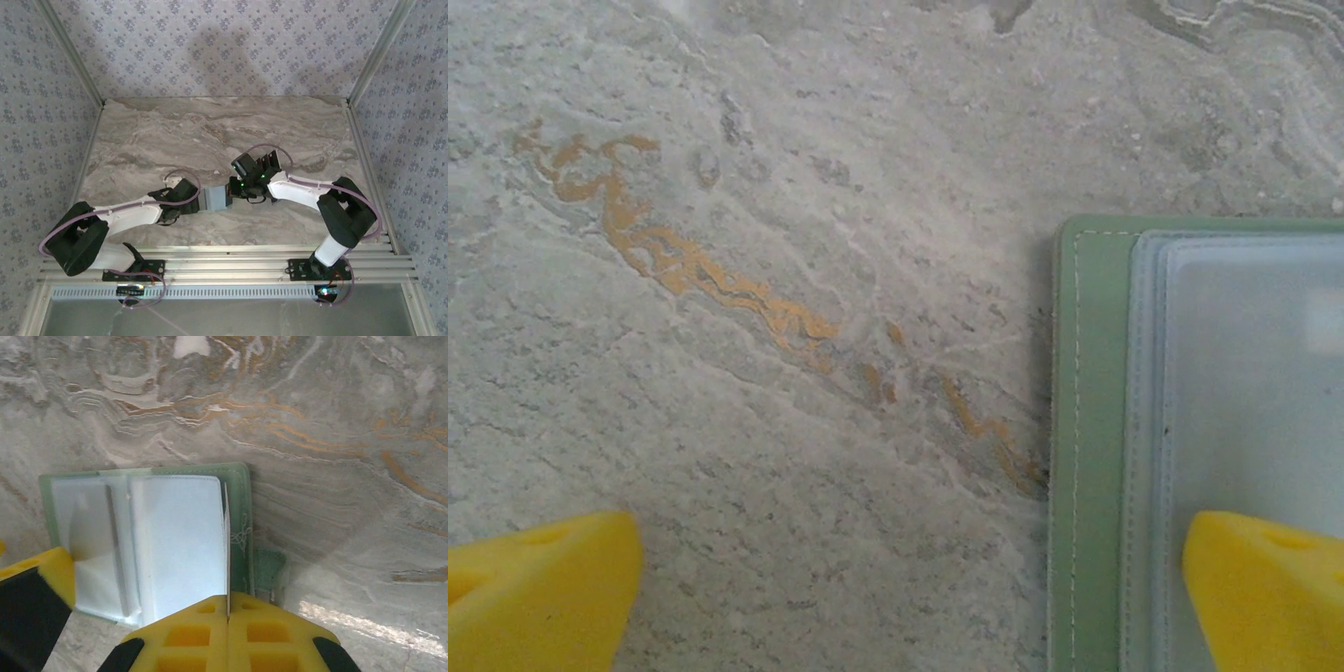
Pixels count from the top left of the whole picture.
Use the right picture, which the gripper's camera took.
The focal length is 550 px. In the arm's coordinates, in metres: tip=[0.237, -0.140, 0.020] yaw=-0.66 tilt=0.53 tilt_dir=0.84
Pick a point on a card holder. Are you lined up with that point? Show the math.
Card holder: pixel (1092, 462)
Spot straight below the gripper: (908, 530)
Gap right in the image ≈ 0.033 m
Gap up in the image ≈ 0.013 m
Image right, in the arm's axes = (cos(yaw), sin(yaw)) = (cos(-0.66), sin(-0.66)) = (0.790, -0.613)
Image up, in the arm's axes = (-sin(yaw), cos(yaw)) = (0.613, 0.790)
Move = gap right × image right + gap up × image up = 0.033 × (0.790, -0.613) + 0.013 × (0.613, 0.790) = (0.034, -0.010) m
Goal = tip + move = (0.237, -0.140) + (0.034, -0.010) = (0.271, -0.150) m
Distance to move = √(0.034² + (-0.010)²) = 0.035 m
Lined up (within 0.02 m)? 0.035 ≥ 0.02, so no
